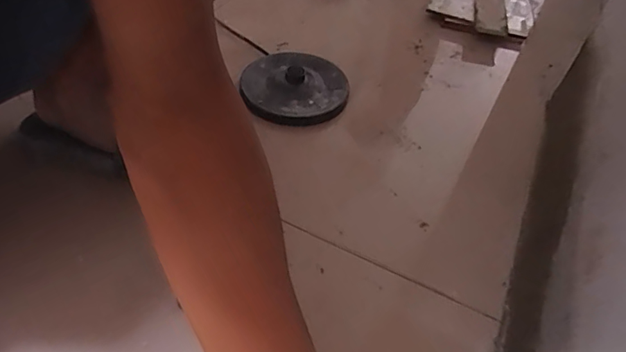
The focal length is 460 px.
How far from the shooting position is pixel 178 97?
27.0cm

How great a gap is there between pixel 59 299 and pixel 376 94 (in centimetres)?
47.5

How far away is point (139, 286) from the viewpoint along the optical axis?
0.430m

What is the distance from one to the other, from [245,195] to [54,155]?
0.339 metres

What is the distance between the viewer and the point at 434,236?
51.1 centimetres

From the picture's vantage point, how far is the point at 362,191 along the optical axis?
0.544 meters

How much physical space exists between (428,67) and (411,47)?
6.3 cm

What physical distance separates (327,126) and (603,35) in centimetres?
32.2

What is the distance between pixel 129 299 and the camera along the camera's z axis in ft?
1.381

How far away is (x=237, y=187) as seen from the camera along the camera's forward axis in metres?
0.286

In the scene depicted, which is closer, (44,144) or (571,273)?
(571,273)

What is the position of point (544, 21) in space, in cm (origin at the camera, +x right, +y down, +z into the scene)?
(53.5, -36.2, 114.4)

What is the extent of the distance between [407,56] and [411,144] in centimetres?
20.9

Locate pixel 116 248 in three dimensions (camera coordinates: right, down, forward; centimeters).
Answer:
(-19.7, 7.3, 45.0)

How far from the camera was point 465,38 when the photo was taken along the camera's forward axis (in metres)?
0.811

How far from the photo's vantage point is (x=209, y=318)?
28.0 cm

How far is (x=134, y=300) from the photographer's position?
0.421 meters

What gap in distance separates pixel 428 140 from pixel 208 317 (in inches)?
16.33

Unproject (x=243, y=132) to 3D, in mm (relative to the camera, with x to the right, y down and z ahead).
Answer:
(-45, -28, 294)

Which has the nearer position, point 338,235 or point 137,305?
point 137,305

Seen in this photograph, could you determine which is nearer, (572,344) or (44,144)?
(572,344)

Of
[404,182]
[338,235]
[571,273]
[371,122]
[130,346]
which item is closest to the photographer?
[571,273]

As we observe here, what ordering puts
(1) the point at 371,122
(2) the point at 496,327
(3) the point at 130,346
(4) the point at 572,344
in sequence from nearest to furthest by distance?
1. (4) the point at 572,344
2. (3) the point at 130,346
3. (2) the point at 496,327
4. (1) the point at 371,122
